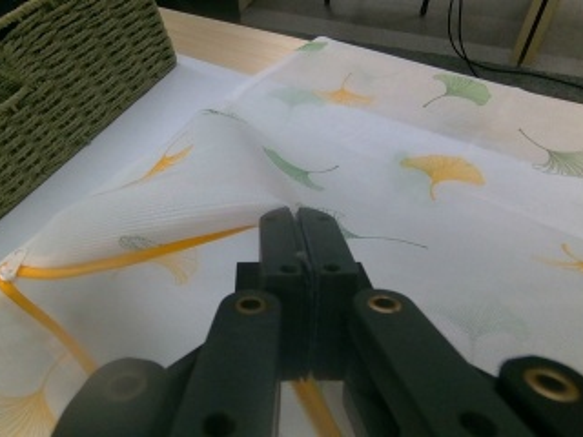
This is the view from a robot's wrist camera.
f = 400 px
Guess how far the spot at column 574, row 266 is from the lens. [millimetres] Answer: 251 millimetres
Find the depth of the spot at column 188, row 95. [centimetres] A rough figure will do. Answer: 39 centimetres
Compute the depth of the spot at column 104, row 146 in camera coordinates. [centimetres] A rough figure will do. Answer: 36 centimetres
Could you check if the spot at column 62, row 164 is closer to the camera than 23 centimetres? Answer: No
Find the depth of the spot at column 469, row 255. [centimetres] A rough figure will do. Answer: 26 centimetres
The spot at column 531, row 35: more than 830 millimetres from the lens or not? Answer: Yes
